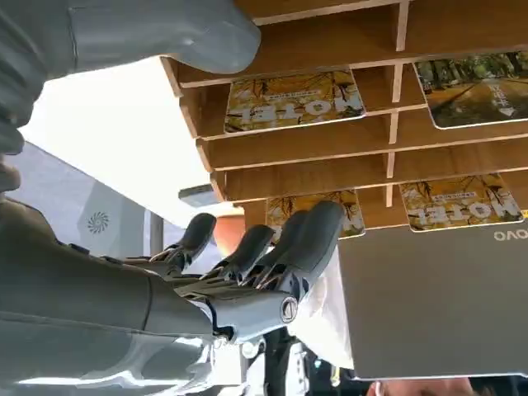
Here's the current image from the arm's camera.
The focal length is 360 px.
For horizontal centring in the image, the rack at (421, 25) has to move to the left.
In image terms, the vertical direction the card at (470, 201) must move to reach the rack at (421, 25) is up.
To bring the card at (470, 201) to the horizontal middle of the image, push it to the left.
